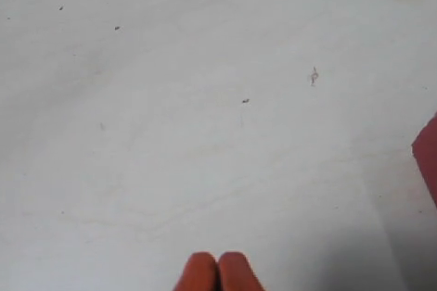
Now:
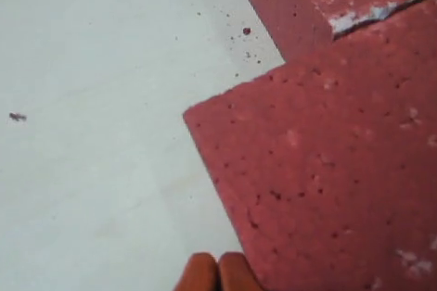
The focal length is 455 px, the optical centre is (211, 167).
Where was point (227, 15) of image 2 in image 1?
out of view
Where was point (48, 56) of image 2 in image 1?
out of view
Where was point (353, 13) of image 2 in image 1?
out of view
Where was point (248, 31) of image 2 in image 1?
out of view
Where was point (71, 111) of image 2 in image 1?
out of view
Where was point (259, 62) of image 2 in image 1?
out of view
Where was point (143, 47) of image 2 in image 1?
out of view
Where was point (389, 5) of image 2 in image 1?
out of view
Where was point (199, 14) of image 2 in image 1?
out of view
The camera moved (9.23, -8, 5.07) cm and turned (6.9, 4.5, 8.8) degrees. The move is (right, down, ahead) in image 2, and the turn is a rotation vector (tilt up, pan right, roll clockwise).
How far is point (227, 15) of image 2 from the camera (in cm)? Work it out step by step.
Match in image 1: out of view, so can't triangulate
Estimated depth ≈ 19.2 cm
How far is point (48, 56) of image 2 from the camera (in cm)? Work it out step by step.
Match in image 1: out of view, so can't triangulate
Estimated depth ≈ 19.7 cm
